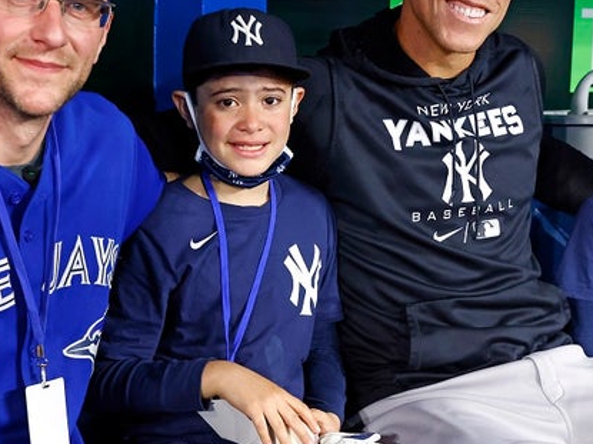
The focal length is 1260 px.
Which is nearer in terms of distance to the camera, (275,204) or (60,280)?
(60,280)

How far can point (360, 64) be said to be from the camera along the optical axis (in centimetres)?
220

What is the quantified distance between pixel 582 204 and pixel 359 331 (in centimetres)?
59

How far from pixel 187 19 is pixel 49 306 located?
37.1 inches

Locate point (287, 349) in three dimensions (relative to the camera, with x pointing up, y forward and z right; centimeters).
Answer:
(-20, 199, -1)

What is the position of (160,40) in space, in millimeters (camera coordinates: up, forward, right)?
(359, 2509, -269)

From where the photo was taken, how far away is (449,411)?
2.01m

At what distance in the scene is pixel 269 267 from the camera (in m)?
1.98

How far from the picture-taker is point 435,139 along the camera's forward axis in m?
2.18

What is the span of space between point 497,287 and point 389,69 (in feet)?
1.41

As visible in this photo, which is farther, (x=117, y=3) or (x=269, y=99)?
(x=117, y=3)

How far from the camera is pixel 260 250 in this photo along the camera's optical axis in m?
1.97

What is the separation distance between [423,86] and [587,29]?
1451mm

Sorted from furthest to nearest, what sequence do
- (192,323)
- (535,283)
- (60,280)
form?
(535,283) → (192,323) → (60,280)

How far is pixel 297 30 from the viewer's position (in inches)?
113

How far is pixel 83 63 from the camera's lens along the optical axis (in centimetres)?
157

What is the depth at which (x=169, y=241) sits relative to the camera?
191 centimetres

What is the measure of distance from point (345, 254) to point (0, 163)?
0.74 metres

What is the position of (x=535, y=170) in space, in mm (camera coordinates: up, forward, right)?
(95, 2327, 440)

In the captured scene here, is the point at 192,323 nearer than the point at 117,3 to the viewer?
Yes

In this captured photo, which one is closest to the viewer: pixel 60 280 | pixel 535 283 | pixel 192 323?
pixel 60 280

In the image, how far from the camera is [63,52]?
1534 mm

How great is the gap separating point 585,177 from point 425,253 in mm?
476
